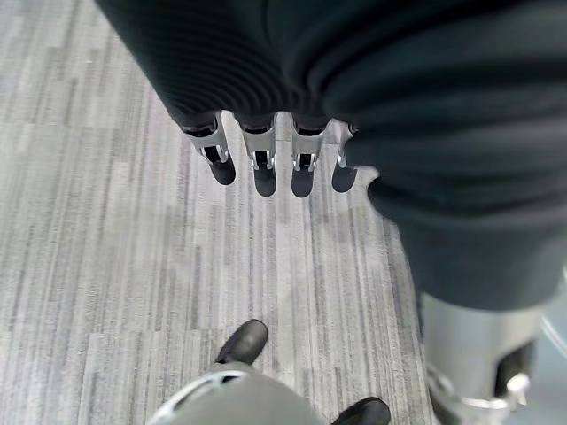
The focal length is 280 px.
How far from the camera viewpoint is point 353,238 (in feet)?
2.032

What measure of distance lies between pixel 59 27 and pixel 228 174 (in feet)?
2.776

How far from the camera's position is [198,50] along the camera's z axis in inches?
2.53

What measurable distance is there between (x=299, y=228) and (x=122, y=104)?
1.608 feet

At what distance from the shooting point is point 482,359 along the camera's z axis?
7.0 centimetres

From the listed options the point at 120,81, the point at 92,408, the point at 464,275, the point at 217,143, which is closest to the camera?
the point at 464,275

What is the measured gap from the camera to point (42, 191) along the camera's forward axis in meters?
0.554

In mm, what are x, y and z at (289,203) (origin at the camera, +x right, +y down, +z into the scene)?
(0, -57, 620)

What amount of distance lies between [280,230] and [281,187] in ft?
0.335

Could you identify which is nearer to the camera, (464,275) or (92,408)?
(464,275)

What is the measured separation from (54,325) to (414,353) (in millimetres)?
685

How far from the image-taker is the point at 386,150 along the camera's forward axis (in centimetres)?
6.1

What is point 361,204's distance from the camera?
0.645m

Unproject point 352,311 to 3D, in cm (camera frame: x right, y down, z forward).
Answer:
(13.1, 17.2, 57.6)

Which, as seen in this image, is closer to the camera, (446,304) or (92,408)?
(446,304)

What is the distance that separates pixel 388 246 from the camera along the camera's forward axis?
626mm

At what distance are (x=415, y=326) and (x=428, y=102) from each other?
629mm

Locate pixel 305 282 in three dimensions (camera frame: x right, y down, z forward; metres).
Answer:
(0.033, 0.112, 0.579)

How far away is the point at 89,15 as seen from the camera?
26.83 inches

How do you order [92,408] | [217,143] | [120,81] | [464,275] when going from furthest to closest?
[120,81], [92,408], [217,143], [464,275]

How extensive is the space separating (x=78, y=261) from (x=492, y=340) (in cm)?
64.8

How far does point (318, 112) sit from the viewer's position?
8.2 centimetres

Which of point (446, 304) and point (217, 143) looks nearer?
point (446, 304)
